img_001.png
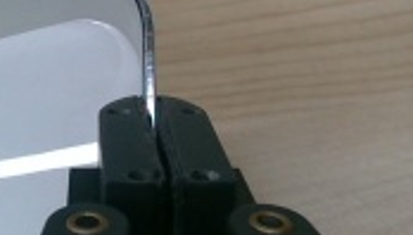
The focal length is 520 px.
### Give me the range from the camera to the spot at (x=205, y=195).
7.6cm

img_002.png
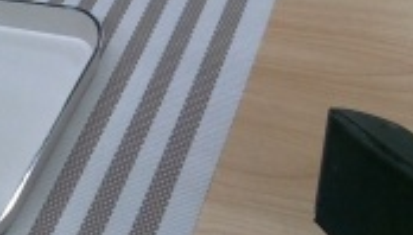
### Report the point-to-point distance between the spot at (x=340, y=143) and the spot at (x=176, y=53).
19.1cm

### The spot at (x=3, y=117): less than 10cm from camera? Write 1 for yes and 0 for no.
0

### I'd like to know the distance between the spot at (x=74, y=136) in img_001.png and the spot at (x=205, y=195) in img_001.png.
7.9cm

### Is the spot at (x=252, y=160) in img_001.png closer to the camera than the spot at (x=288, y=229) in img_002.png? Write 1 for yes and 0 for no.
1

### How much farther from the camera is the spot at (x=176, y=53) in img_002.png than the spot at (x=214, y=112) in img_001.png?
10.9cm

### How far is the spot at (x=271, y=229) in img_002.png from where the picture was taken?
21.9cm

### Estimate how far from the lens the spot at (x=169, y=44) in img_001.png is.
18.9cm

